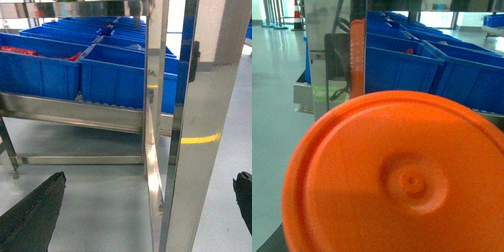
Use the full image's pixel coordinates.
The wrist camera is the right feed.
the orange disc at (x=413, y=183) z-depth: 2.9 in
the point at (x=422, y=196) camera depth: 2.9 in
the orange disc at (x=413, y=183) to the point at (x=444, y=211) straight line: 0.5 in
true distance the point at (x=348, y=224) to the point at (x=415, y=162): 1.1 in
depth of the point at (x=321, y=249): 2.4 in
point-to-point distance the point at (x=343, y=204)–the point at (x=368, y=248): 0.6 in
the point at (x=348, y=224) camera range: 2.6 in
